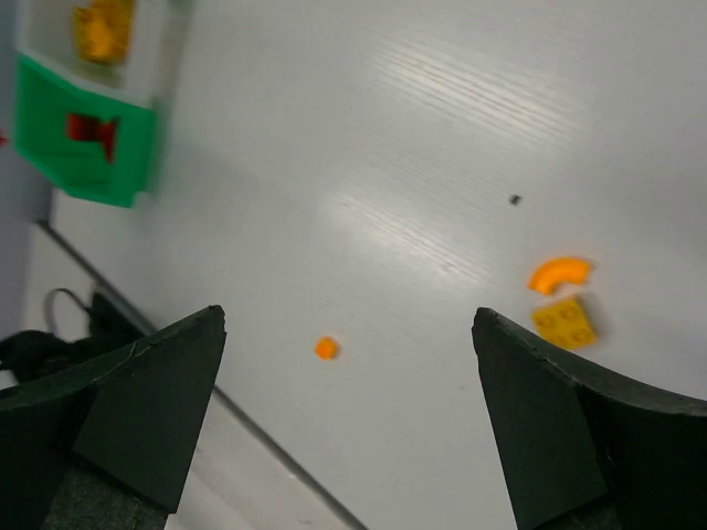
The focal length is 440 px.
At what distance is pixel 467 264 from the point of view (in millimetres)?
336

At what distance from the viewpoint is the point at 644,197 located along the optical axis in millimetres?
268

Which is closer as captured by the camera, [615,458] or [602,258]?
[615,458]

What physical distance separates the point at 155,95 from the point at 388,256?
1.083ft

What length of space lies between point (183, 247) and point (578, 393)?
1.675 ft

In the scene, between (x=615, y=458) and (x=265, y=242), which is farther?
(x=265, y=242)

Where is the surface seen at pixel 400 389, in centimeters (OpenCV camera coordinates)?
(3.4, 11.2, 38.5)

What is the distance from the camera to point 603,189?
280 millimetres

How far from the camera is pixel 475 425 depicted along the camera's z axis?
35.2 centimetres

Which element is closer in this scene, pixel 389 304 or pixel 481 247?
pixel 481 247

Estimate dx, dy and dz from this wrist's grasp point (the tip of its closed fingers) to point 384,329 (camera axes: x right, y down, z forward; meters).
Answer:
(0.025, 0.041, 0.235)

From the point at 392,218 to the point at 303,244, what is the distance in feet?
0.334

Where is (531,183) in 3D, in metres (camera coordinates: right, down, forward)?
(0.119, -0.055, 0.302)

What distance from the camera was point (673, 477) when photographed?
55mm

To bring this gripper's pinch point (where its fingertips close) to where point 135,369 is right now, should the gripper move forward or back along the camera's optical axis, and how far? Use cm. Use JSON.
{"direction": "back", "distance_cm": 5.5}

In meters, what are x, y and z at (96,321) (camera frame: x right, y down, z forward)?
(-0.385, 0.086, 0.624)

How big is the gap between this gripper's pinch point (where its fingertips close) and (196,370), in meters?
0.051

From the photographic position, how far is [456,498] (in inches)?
14.64

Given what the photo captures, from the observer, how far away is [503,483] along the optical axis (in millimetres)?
347

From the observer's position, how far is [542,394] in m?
0.090

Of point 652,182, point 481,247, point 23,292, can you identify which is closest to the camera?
point 652,182

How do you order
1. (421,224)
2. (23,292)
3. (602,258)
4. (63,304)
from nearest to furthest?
(602,258), (421,224), (63,304), (23,292)

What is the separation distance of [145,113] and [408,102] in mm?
310

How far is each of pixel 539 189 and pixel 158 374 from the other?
0.272 m

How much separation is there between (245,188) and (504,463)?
1.285 ft

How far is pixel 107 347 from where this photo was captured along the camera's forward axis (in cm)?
55.1

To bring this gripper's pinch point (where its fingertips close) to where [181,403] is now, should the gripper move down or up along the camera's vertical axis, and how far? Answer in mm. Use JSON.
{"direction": "down", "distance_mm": 19}
